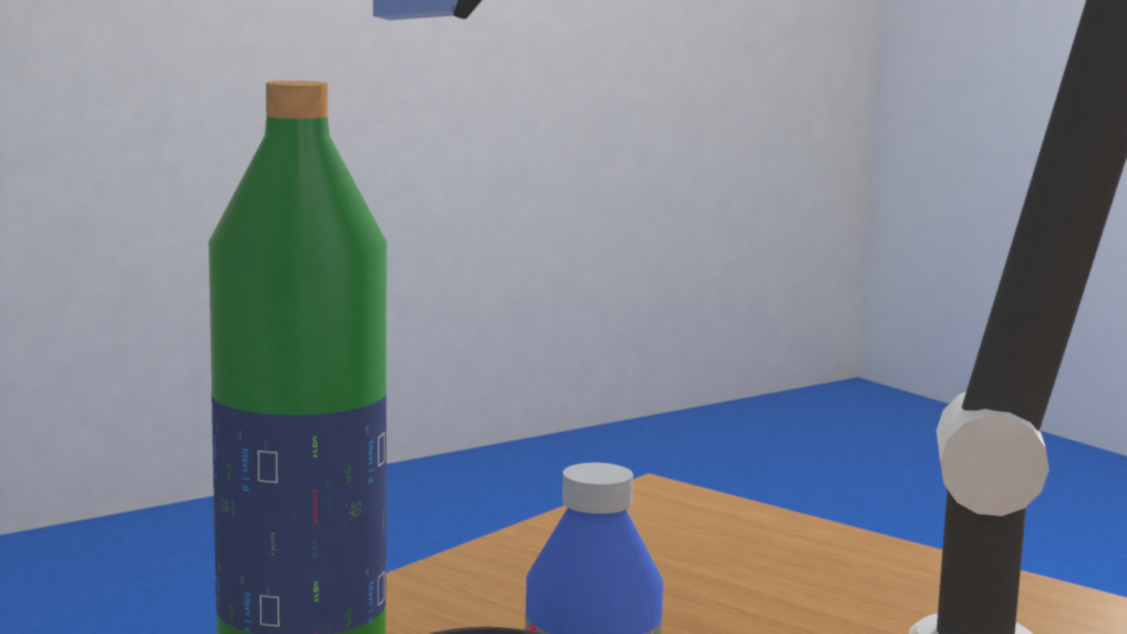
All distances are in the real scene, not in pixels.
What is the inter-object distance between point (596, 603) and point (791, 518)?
474 mm

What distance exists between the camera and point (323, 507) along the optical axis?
2.715 ft

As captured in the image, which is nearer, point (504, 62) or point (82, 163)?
point (82, 163)

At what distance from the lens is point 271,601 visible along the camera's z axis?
2.739ft

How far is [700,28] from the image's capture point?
4576mm

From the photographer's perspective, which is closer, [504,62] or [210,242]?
[210,242]

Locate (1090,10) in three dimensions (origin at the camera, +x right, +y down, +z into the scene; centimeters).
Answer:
(24.9, -14.5, 79.6)

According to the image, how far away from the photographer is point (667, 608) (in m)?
0.991

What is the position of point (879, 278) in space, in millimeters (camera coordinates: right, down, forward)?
(958, -116, 5104)

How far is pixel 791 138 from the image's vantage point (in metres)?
4.857

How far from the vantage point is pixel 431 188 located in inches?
163.69

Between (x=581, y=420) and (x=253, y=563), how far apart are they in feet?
12.339

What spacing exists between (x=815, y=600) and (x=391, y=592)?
0.834ft

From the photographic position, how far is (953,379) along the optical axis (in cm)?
491.2

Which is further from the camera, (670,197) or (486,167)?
(670,197)

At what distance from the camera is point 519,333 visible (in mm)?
4404

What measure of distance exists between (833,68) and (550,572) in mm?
4345
